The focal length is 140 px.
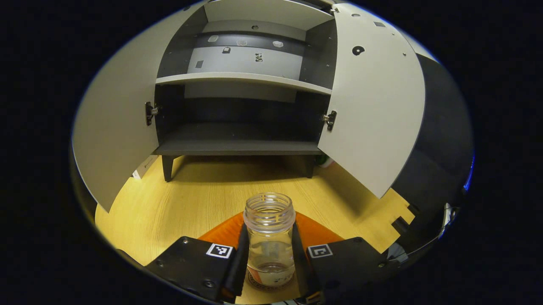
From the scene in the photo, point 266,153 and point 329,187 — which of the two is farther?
point 329,187

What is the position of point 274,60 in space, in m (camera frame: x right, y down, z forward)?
(0.015, -0.451, 0.442)

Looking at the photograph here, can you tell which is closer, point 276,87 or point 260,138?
point 260,138

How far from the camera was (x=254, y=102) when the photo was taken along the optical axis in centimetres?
49.7

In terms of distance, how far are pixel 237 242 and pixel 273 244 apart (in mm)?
32

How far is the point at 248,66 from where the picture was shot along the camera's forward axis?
17.15 inches

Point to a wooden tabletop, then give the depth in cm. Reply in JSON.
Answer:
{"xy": [186, 199], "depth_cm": 26.8}

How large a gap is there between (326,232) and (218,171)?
36.2cm

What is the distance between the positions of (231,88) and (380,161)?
0.520 m

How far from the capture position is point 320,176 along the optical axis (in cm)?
42.9

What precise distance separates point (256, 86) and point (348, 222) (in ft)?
1.919

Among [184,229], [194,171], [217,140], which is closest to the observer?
[184,229]

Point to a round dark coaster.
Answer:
(255, 283)

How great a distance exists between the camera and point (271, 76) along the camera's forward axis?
25.6cm

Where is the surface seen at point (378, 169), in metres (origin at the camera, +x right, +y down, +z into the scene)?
(0.186, 0.030, 0.181)

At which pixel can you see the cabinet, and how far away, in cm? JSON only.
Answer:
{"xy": [237, 145], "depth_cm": 31.4}

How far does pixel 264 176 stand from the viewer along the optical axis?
0.402 meters

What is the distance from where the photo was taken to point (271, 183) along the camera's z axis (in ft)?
1.225

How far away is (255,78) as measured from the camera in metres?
0.250

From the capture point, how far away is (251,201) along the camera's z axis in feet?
0.411
